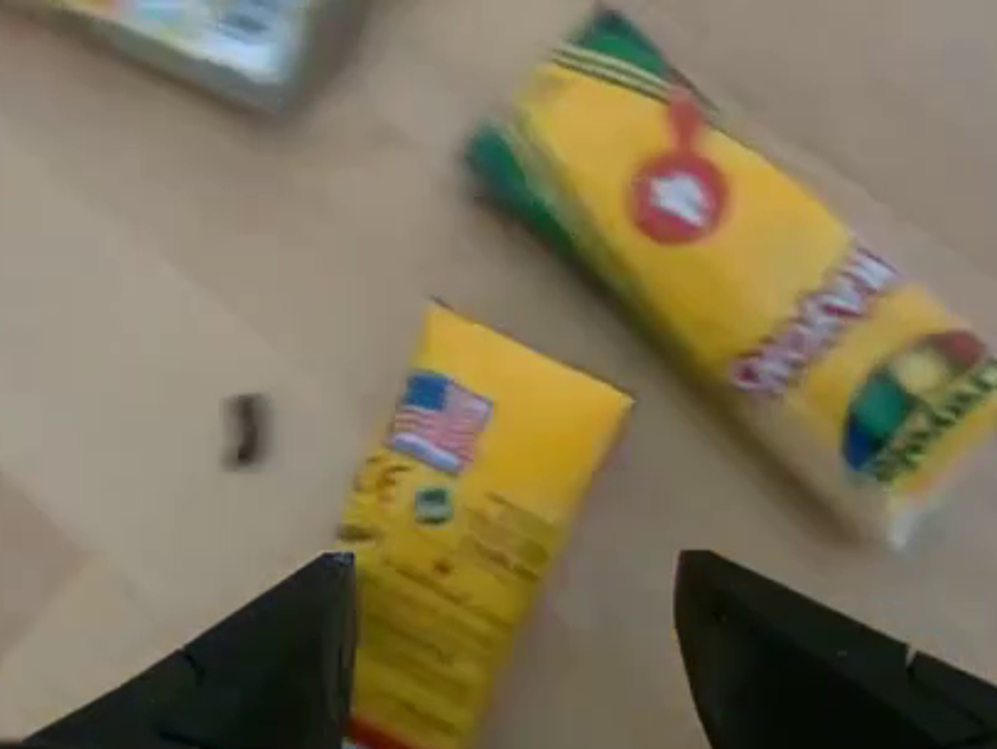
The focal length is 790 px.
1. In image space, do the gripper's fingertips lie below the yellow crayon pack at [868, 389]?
Yes.
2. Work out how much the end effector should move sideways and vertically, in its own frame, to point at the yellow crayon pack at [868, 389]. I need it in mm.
Right 51 mm; up 23 mm.
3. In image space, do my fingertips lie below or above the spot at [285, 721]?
Above.
